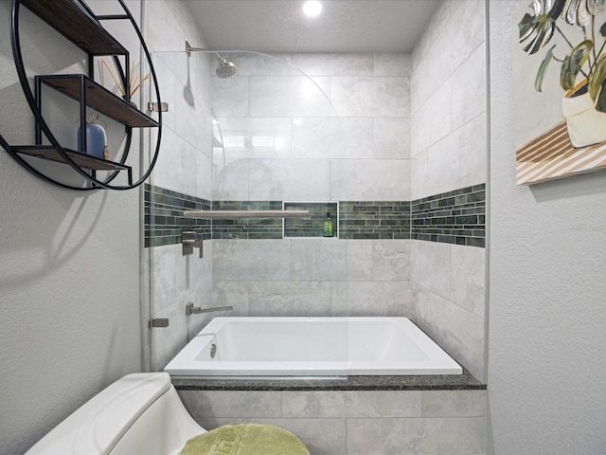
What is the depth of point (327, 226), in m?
1.683
